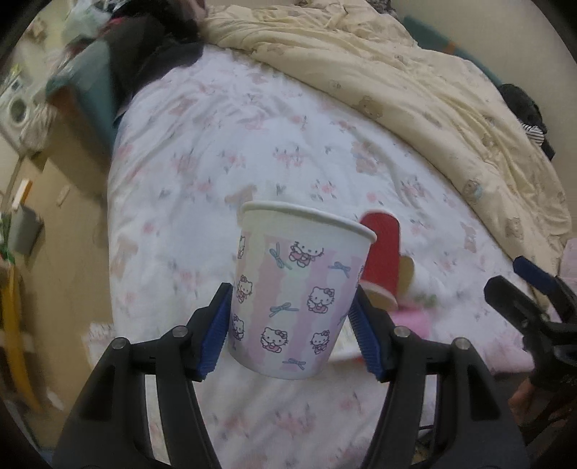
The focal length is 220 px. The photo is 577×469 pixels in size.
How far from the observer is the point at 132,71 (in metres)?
0.347

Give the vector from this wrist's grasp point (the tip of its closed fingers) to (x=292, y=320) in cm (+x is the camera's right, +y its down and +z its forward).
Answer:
(0.1, -0.2, -5.2)

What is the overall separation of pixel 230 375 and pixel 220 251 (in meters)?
0.160

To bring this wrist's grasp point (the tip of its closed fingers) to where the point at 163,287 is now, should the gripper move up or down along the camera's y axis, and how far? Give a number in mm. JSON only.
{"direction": "down", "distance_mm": 36}

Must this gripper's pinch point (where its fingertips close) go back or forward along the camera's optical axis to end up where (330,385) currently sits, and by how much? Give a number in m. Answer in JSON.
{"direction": "forward", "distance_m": 0.102}

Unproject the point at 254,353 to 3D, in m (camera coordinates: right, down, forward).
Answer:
(-0.015, 0.050, 0.081)

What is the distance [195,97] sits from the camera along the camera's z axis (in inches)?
15.20

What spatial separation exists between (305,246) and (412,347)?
0.055 metres

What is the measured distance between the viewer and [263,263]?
0.265 feet

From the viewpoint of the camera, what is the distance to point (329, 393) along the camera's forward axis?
0.227m

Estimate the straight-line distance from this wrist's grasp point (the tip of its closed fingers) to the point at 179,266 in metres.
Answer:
0.194

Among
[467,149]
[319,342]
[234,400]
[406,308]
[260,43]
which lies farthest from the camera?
[260,43]

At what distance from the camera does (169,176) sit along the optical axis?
310mm

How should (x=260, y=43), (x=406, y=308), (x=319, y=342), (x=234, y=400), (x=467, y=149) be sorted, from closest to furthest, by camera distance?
(x=319, y=342) < (x=234, y=400) < (x=406, y=308) < (x=467, y=149) < (x=260, y=43)

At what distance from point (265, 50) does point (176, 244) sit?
0.544m

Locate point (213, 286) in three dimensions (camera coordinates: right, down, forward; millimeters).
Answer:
(-97, 69, 264)

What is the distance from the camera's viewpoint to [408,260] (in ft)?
0.839

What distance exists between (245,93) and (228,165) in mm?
213

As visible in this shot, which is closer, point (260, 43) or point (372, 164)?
point (372, 164)

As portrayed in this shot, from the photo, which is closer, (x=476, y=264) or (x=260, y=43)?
(x=476, y=264)

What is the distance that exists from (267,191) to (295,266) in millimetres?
268

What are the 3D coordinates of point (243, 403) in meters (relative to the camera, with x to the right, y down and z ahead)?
(-0.056, 0.206, 0.204)

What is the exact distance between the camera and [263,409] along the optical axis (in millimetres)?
205

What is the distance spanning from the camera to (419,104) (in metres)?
0.387

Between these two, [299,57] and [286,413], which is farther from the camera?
[299,57]

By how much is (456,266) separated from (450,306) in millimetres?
75

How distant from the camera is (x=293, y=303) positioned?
0.257 feet
